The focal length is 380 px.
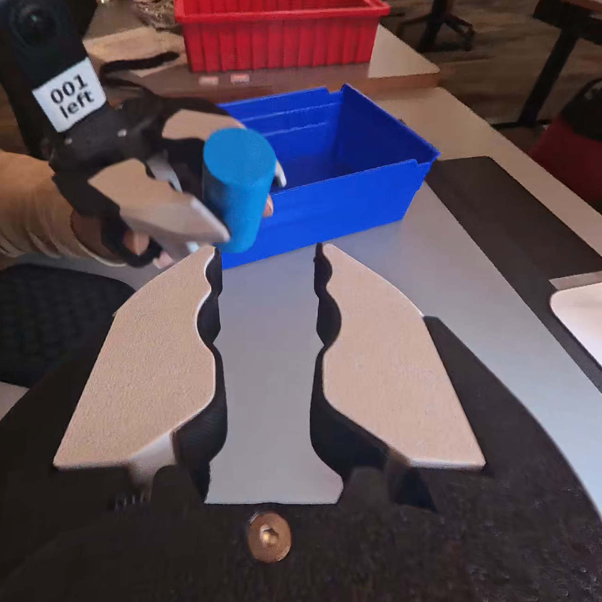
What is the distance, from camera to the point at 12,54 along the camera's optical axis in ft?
0.55

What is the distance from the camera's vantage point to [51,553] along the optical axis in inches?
1.89

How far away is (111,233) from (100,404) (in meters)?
0.15

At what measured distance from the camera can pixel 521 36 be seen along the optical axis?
3395 millimetres

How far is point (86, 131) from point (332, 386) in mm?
228

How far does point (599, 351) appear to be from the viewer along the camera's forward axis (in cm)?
39.5

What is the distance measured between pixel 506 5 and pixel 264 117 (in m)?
5.17

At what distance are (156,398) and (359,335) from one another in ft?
0.15

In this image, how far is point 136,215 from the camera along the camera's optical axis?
16.4cm

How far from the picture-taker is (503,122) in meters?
2.34

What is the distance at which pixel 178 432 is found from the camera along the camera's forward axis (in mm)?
67

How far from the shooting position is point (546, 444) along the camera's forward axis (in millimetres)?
71

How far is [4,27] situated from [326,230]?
0.34m

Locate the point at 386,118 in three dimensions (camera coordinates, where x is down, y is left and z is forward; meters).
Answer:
(-0.237, -0.107, 0.477)

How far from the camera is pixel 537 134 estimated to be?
7.435 ft

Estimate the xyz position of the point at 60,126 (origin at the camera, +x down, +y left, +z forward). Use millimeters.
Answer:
(-108, 149, 211)

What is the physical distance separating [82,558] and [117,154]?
204mm

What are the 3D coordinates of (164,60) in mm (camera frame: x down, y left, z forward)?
(-512, 293, 736)
